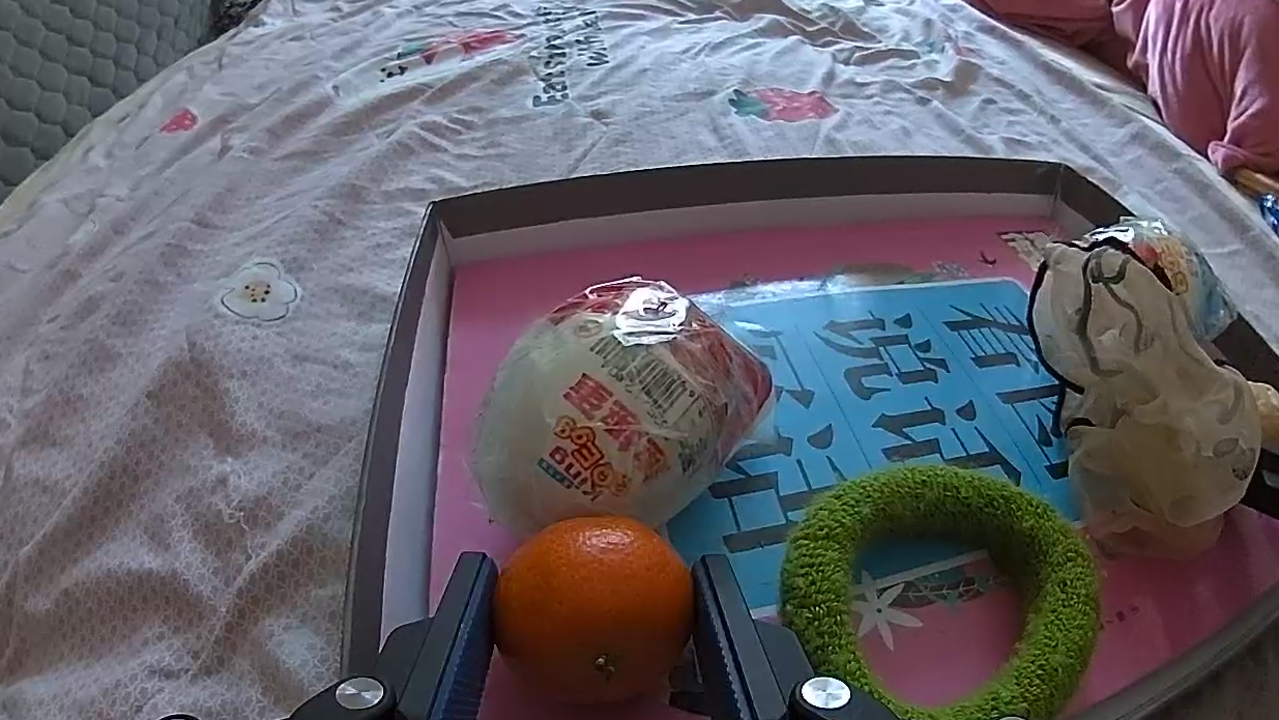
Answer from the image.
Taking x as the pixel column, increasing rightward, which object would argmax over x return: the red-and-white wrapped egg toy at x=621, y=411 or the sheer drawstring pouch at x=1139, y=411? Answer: The sheer drawstring pouch
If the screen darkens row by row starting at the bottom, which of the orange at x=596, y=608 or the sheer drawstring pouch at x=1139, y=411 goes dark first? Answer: The orange
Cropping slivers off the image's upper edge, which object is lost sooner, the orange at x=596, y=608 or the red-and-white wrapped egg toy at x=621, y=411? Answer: The red-and-white wrapped egg toy
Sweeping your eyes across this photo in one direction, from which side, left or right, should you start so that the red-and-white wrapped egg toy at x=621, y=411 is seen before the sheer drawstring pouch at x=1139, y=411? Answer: Left
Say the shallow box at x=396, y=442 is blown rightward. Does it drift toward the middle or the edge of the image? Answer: The middle
